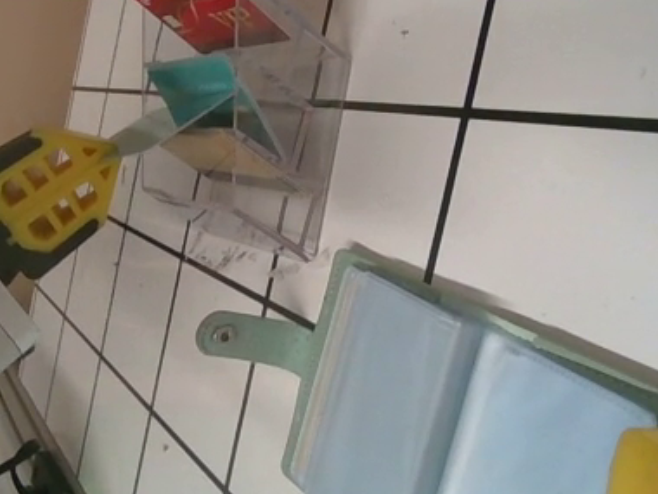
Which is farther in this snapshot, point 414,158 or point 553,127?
point 414,158

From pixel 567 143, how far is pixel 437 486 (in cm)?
11.9

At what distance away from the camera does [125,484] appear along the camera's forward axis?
0.446 m

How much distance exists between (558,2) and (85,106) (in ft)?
1.596

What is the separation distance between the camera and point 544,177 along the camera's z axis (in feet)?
0.738

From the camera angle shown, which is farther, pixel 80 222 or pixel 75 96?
pixel 75 96

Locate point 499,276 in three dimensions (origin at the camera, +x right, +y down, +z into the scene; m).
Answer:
(0.056, 0.009, 0.235)

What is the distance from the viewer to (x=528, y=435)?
0.211 metres

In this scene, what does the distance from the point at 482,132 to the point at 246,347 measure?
13.8cm

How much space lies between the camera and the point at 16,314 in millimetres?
219

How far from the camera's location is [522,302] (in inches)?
8.96

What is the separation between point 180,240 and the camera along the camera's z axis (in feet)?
1.385

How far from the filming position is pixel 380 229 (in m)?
0.282

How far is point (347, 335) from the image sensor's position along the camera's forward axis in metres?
0.274

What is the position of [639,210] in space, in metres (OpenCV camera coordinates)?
(0.086, -0.010, 0.200)

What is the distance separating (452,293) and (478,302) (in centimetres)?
1.1

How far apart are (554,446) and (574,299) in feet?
0.141

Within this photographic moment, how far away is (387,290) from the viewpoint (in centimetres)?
25.9

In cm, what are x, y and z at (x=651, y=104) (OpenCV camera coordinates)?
(9.0, -4.0, 20.1)

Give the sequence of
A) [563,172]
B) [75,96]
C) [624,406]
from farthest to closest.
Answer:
1. [75,96]
2. [563,172]
3. [624,406]

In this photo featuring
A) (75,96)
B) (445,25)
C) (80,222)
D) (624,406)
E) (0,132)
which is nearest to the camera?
(624,406)

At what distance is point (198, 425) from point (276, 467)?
0.077m

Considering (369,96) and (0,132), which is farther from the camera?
(0,132)
